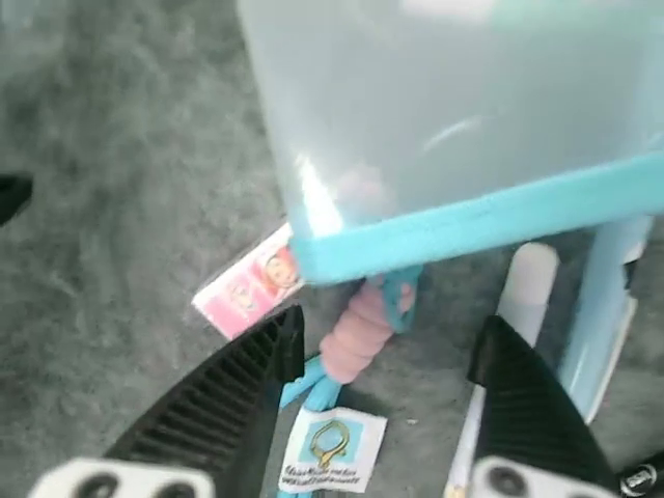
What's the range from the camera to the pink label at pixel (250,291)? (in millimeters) 124
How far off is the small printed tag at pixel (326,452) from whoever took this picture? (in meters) 0.152
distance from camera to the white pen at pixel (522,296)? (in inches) 5.4
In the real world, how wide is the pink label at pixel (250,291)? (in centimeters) 1.5
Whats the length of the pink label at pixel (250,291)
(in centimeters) 2.9
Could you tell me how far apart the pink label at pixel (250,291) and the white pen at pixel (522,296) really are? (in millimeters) 78
